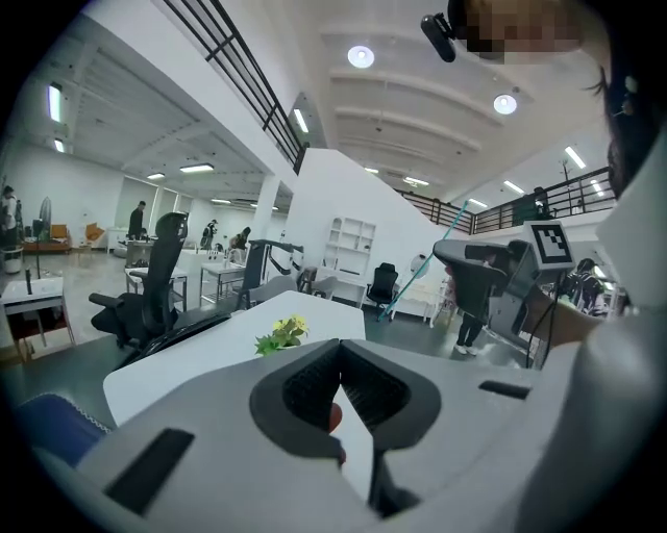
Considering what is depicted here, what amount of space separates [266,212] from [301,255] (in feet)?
3.623

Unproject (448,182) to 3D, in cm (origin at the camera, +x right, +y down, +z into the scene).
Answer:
(553.8, -398.4, 618.6)

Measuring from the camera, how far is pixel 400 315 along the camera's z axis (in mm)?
3412

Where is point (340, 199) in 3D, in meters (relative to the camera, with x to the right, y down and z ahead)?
(0.115, -1.445, 3.346)

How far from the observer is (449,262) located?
20.0 cm

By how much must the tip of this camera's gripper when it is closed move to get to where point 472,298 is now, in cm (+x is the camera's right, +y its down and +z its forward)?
(18.4, -0.5, 6.6)

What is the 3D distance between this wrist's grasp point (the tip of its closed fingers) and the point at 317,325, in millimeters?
705

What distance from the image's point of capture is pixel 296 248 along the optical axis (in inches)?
120.89

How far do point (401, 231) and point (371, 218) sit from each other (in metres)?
0.744

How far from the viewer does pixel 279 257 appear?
2361 millimetres

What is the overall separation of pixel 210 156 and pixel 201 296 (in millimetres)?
2726

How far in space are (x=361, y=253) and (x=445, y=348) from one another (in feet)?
8.027

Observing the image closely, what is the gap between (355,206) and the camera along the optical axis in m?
3.319

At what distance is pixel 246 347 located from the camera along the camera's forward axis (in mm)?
449

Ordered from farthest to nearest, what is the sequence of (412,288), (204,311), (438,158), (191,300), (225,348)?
(438,158) → (412,288) → (191,300) → (204,311) → (225,348)

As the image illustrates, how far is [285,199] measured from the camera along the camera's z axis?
4859 mm

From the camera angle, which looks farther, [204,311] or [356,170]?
[356,170]

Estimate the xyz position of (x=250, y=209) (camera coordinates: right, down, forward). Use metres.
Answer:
(-2.942, -1.900, 4.941)

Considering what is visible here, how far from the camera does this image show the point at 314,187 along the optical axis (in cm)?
342.4

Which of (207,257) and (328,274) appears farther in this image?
(207,257)

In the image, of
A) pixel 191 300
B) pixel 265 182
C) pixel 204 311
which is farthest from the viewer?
pixel 265 182

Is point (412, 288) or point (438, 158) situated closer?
point (412, 288)

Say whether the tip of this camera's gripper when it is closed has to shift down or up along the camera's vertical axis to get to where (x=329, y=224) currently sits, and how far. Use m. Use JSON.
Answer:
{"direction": "up", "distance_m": 0.921}

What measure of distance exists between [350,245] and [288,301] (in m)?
2.546

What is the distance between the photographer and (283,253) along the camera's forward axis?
2393mm

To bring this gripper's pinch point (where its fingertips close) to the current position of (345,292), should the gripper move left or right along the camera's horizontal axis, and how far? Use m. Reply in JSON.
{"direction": "right", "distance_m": 0.223}

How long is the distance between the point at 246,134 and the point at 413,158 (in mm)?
6669
